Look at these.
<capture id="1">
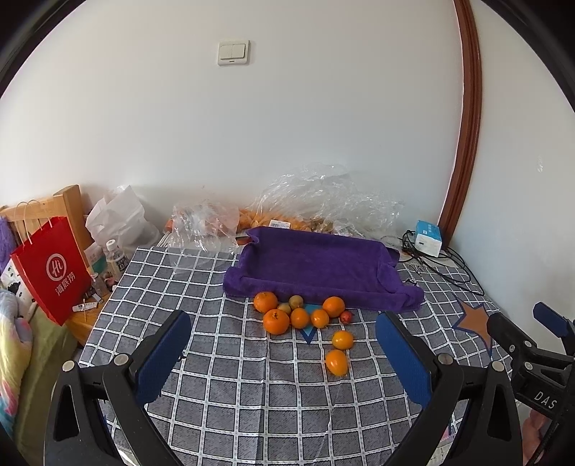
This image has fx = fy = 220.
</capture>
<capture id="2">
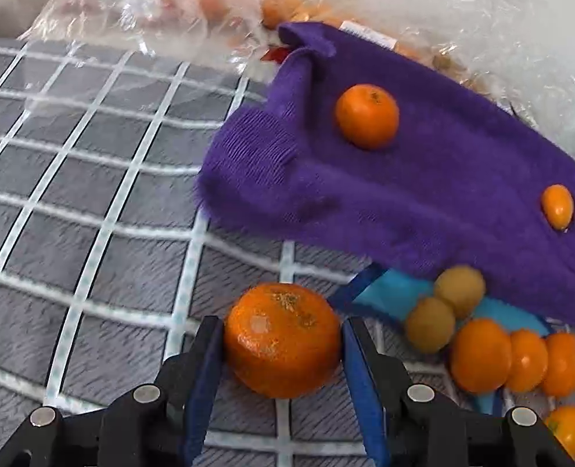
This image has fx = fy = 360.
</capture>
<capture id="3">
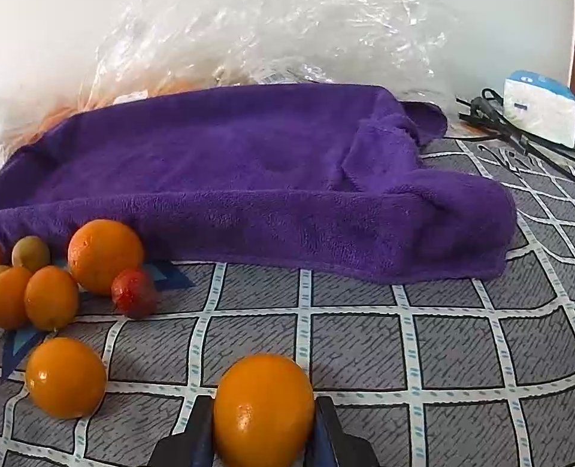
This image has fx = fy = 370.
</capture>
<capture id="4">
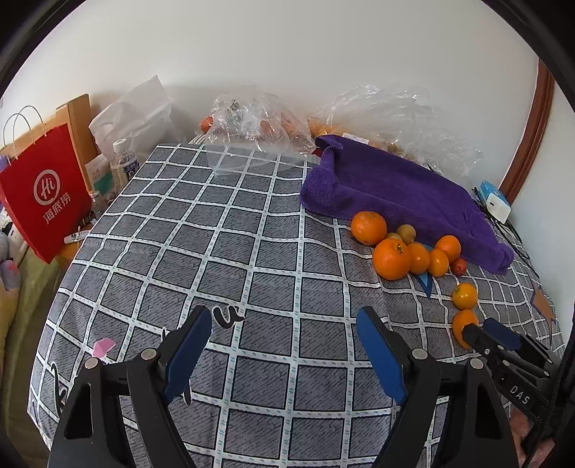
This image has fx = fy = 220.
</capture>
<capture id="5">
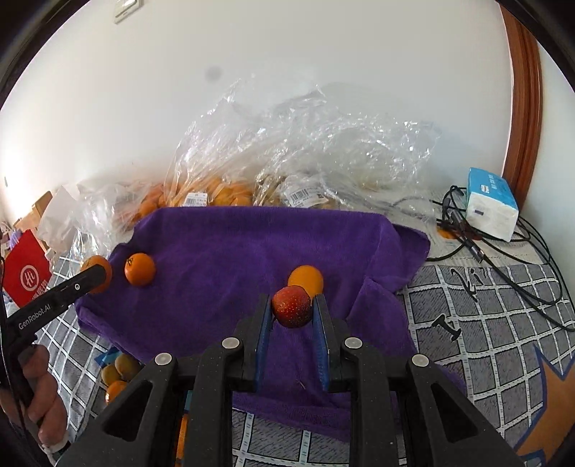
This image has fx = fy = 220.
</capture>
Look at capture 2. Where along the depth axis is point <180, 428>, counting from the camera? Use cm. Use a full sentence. The z-distance from the camera to point <180, 428> is 6.8 cm.
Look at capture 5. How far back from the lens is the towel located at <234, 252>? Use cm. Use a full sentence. The z-distance from the camera to the towel located at <234, 252> is 25.8 cm.
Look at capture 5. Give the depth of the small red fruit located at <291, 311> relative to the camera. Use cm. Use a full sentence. From the lens, the small red fruit located at <291, 311> is about 10.6 cm away.
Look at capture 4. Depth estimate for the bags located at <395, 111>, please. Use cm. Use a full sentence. The z-distance from the camera to the bags located at <395, 111> is 39.1 cm.
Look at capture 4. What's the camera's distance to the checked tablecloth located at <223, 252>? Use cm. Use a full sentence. From where the picture was taken, the checked tablecloth located at <223, 252> is about 19.7 cm away.
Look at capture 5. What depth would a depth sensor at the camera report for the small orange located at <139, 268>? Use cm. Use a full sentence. The distance from the camera to the small orange located at <139, 268> comes out to 21.3 cm.
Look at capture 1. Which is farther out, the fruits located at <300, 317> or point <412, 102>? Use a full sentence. Of the two, the fruits located at <300, 317> and point <412, 102>, the farther is point <412, 102>.
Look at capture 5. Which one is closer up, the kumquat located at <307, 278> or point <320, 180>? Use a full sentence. Between point <320, 180> and the kumquat located at <307, 278>, the nearer to the camera turns out to be the kumquat located at <307, 278>.
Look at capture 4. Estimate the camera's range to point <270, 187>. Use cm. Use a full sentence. Point <270, 187> sits 28.2 cm from the camera.
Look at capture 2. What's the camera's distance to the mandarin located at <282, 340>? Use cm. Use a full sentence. Relative to the camera, the mandarin located at <282, 340> sits at a depth of 10.1 cm.
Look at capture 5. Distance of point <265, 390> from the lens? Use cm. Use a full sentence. The z-distance from the camera to point <265, 390> is 13.8 cm.
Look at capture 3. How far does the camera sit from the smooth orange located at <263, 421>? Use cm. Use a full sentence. The smooth orange located at <263, 421> sits 8.8 cm from the camera.
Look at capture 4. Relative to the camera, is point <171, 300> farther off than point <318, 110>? No
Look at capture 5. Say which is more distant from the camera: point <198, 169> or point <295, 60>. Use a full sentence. Out of point <198, 169> and point <295, 60>, the one further from the camera is point <198, 169>.
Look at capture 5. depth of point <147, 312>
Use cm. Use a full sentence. Relative to the camera, point <147, 312> sits at a depth of 19.8 cm.
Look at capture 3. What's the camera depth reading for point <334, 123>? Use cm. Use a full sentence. Measured from the camera, point <334, 123> is 31.2 cm away.
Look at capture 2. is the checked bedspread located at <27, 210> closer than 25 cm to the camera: Yes
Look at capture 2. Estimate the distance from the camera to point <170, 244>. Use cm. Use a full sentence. The distance between the lens and point <170, 244> is 14.3 cm.
